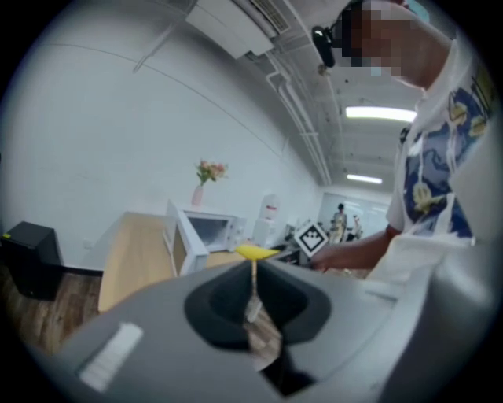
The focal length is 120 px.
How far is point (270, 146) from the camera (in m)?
2.107
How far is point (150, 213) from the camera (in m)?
0.942
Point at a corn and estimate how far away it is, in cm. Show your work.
Pixel: (255, 252)
Edges: (235, 249), (270, 256)
Span in the image = √((270 − 235)² + (256 − 249)²) = 36 px
Actual span ≈ 10.2 cm
Distance from the camera = focal length × actual span ÷ span in the image = 120 × 10.2 ÷ 36 = 34.0 cm
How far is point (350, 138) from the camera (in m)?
2.826
